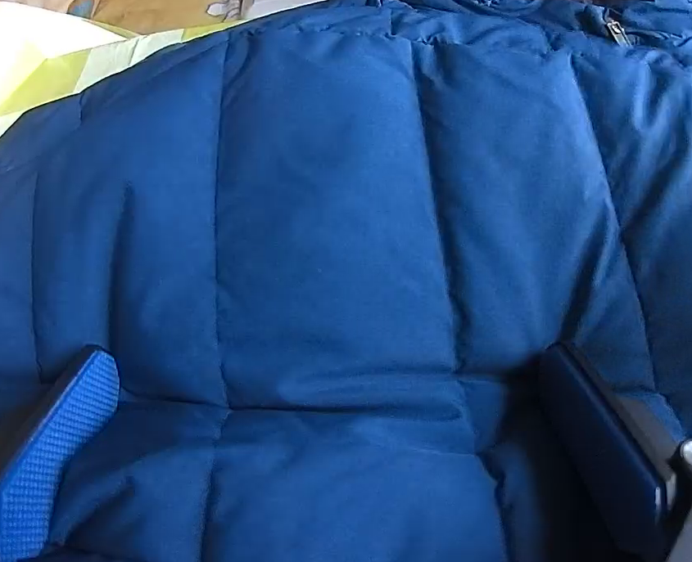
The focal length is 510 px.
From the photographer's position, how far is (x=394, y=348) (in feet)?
0.356

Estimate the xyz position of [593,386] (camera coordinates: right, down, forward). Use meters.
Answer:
(0.049, 0.022, 0.092)

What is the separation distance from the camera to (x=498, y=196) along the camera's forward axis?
12.0cm

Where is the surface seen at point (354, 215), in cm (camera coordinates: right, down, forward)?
(0.2, -1.5, 11.7)

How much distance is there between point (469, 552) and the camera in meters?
0.084

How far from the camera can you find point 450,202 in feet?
0.394

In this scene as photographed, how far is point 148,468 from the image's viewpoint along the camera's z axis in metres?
0.091

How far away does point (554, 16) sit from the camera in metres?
0.191

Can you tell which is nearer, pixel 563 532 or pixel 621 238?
pixel 563 532

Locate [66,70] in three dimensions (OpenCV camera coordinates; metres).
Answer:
(-0.153, -0.110, 0.229)

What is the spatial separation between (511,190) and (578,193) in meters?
0.019

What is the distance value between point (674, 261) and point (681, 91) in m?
0.065

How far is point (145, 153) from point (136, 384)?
0.060m

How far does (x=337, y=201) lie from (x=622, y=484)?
0.087 meters

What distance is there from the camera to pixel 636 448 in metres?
0.074

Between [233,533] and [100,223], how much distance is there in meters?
0.080

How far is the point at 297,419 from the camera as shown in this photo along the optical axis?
0.104 meters

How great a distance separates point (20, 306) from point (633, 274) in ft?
0.504

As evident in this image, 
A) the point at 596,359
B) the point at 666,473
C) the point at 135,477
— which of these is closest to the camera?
the point at 666,473

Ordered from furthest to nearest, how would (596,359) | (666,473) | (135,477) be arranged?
1. (596,359)
2. (135,477)
3. (666,473)

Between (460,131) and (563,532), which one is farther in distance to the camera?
(460,131)

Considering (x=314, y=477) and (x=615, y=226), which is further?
(x=615, y=226)

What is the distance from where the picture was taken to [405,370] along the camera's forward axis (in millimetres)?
108
